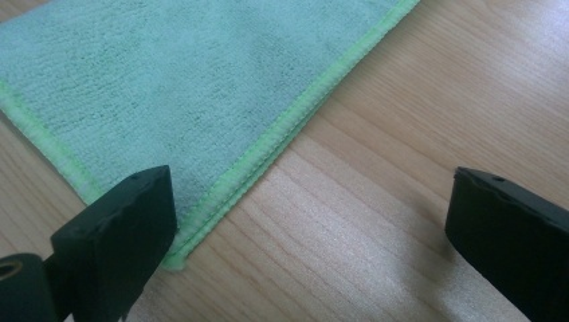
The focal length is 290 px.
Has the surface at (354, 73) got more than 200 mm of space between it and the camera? no
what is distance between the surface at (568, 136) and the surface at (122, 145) 168 mm
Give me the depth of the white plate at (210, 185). no white plate in view
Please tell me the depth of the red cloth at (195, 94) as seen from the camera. not in this picture
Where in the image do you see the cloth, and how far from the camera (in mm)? (187, 86), 117 mm
